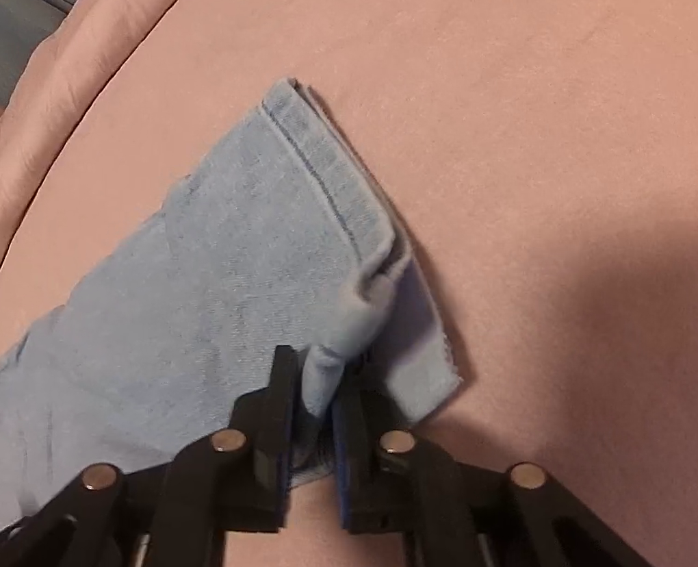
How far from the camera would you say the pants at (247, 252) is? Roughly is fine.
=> 0.17 metres.
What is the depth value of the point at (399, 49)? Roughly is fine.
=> 0.18 metres.
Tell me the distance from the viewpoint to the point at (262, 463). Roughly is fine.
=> 0.08 metres.
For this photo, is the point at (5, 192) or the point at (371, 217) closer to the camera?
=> The point at (371, 217).
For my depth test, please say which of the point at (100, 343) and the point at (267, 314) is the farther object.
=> The point at (100, 343).
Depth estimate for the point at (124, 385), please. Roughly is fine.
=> 0.20 metres.
